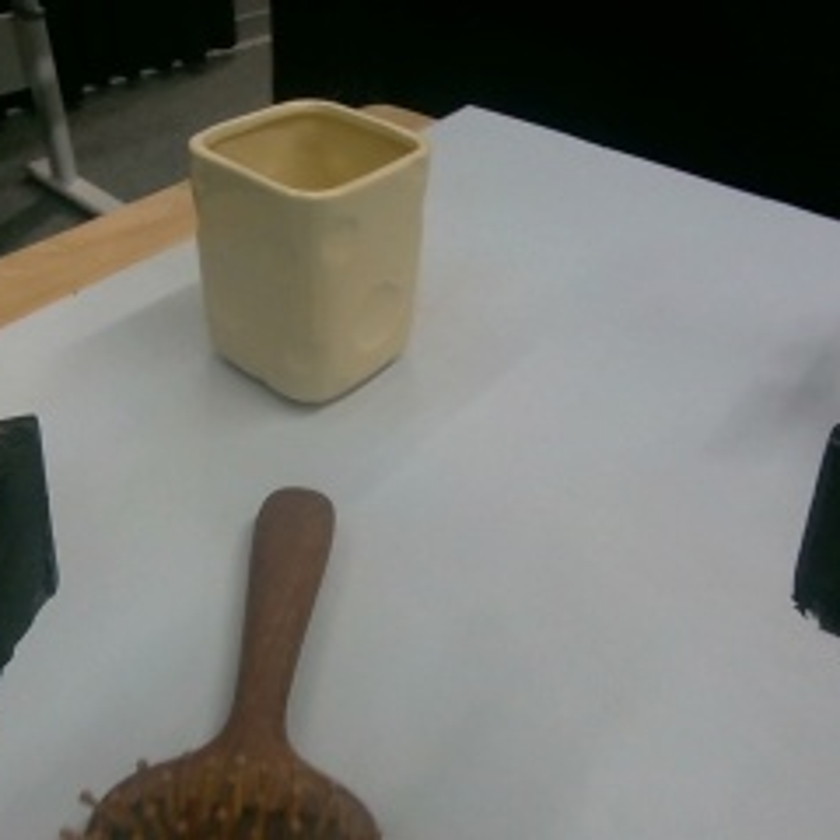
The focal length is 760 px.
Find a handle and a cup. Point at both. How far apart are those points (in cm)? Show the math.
Handle: pixel (295, 519), depth ≈ 28.5 cm
Cup: pixel (309, 173), depth ≈ 35.9 cm
Offset across the image ≈ 15.4 cm
Depth offset = 35.9 − 28.5 = 7.4 cm
Distance = √(offset across the image² + depth offset²) = √(15.4² + 7.4²) = 17.1 cm
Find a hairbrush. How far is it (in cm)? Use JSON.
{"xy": [236, 789], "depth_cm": 20.9}
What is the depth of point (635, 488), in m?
0.329
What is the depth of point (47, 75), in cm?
163.2
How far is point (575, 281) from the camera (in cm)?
45.0
